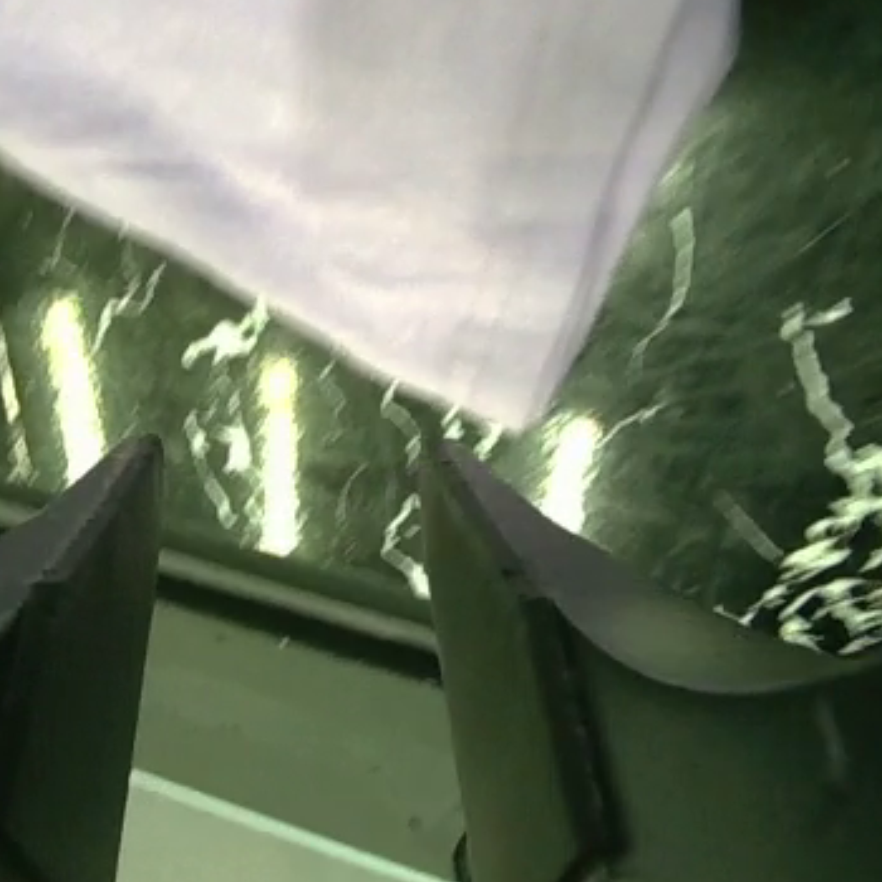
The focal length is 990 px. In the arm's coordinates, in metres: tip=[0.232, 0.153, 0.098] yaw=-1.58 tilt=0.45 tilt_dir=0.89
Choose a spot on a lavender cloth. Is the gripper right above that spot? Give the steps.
Lavender cloth: pixel (349, 3)
Spot straight below the gripper: (419, 229)
Error right in the image ≈ -0.018 m
Error up in the image ≈ 0.044 m
Image right, in the arm's axes = (cos(yaw), sin(yaw)) = (cos(-1.58), sin(-1.58)) = (-0.009, -1.000)
Image up, in the arm's axes = (-sin(yaw), cos(yaw)) = (1.000, -0.009)
Move = error right × image right + error up × image up = -0.018 × (-0.009, -1.000) + 0.044 × (1.000, -0.009) = (0.044, 0.018) m
New position = tip + move = (0.232, 0.153) + (0.044, 0.018) = (0.276, 0.171) m
Distance to move = √(0.044² + 0.018²) = 0.048 m
Lined up (within 0.02 m)? 0.048 ≥ 0.02, so no
